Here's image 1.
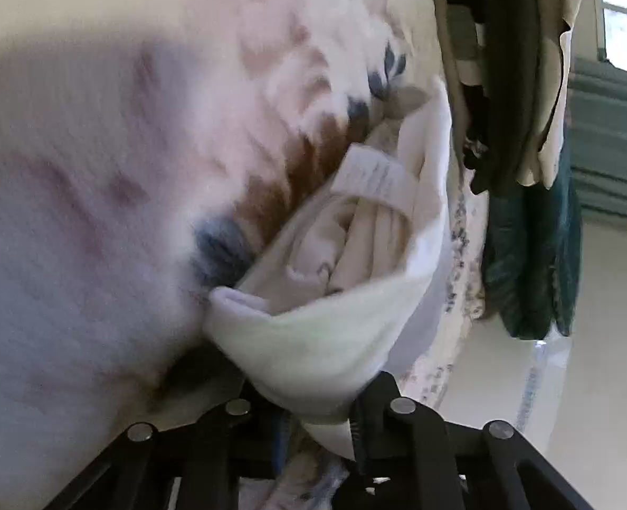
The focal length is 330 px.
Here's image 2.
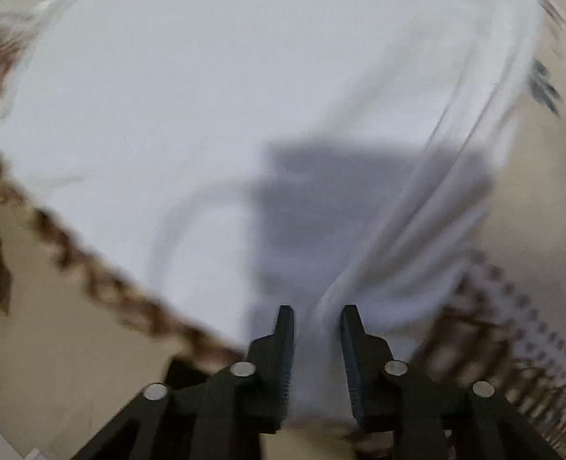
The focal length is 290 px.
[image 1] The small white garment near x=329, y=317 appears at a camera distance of 7.3 cm.
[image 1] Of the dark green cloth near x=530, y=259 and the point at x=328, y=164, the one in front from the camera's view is the point at x=328, y=164.
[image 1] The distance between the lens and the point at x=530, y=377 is 88.5 cm.
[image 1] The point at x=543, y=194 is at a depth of 62.6 cm.
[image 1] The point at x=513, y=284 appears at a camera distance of 80.9 cm.
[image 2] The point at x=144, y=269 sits 15.9 cm from the camera.
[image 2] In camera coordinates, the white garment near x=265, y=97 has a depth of 15.3 cm.
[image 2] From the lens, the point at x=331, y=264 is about 15.3 cm away.
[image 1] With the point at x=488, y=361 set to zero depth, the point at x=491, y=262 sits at -18.4 cm.
